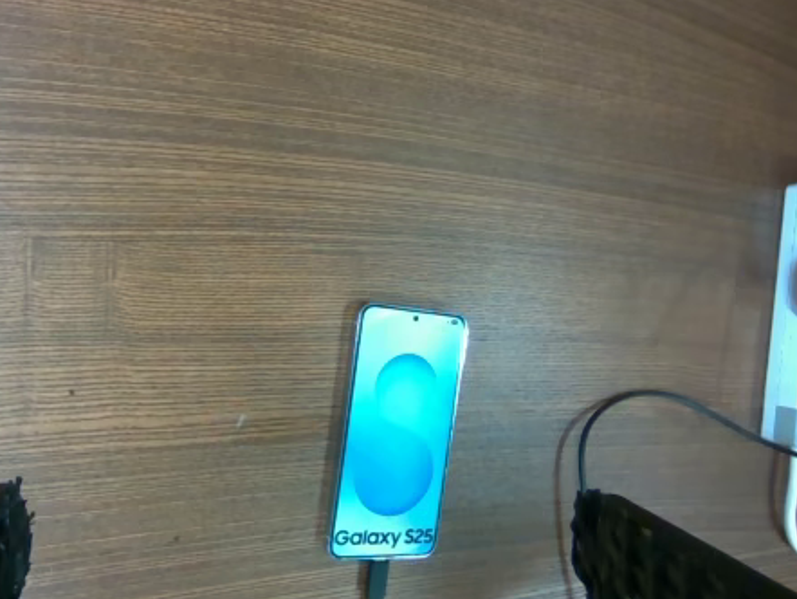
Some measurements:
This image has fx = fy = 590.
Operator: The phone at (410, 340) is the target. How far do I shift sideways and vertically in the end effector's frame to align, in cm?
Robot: right: 5.6, then down: 8.9
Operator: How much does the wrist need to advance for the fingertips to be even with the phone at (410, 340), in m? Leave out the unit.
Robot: 0.224
